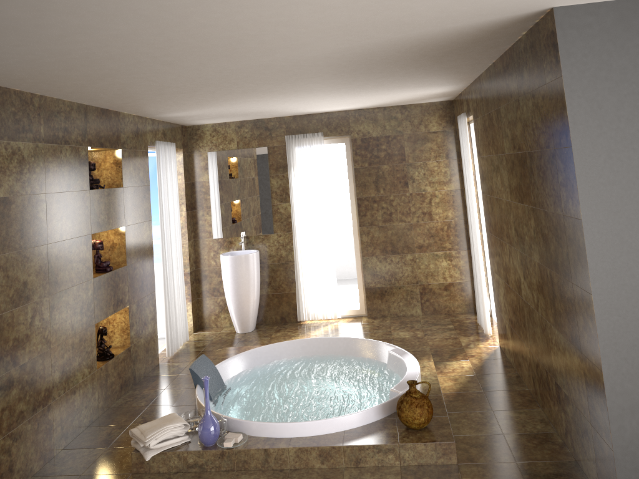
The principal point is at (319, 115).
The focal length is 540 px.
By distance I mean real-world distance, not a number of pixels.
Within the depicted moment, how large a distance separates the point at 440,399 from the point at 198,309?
12.2ft

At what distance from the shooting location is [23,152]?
3.66 metres

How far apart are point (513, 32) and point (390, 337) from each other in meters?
3.72

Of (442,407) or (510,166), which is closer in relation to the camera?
(442,407)

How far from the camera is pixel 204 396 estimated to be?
11.3ft

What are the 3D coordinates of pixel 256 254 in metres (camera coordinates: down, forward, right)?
(1.63, 6.32, -0.74)

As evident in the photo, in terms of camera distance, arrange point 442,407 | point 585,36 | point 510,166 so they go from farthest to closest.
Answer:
point 510,166, point 442,407, point 585,36

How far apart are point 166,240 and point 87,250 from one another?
1.49 meters

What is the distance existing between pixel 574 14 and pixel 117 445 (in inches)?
159

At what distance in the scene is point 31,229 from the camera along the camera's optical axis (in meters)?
3.67

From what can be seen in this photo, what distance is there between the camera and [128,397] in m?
4.61

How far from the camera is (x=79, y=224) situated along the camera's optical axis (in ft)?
13.9

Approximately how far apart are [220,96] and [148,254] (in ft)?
6.22

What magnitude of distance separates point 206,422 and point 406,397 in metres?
1.27

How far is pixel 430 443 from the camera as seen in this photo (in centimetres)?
319

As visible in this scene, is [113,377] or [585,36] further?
[113,377]

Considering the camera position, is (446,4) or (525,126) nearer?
(446,4)

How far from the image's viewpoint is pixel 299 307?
6.45 meters

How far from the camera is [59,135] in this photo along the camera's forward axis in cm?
410

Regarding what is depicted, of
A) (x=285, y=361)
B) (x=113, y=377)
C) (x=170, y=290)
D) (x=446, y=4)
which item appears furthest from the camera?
(x=170, y=290)

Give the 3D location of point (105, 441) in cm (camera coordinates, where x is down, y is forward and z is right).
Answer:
(232, 384, -153)

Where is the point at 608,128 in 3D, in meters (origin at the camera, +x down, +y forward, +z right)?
(0.07, 2.66, 1.43)

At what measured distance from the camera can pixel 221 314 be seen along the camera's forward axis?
6.59 m
